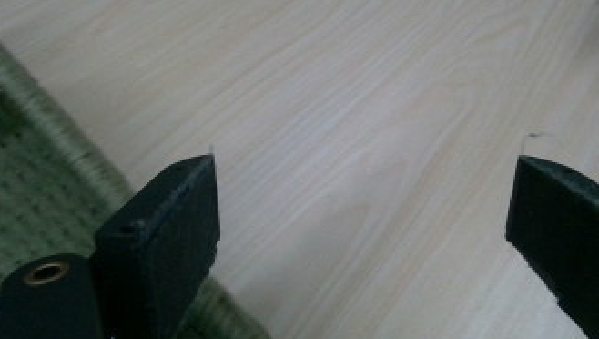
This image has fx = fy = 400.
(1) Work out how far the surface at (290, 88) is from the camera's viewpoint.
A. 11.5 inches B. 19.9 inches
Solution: A. 11.5 inches
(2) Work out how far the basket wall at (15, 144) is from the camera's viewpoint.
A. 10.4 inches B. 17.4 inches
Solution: A. 10.4 inches
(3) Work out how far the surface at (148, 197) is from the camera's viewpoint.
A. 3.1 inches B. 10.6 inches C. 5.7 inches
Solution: A. 3.1 inches
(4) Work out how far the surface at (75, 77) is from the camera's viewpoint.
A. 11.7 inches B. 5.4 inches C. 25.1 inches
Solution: A. 11.7 inches
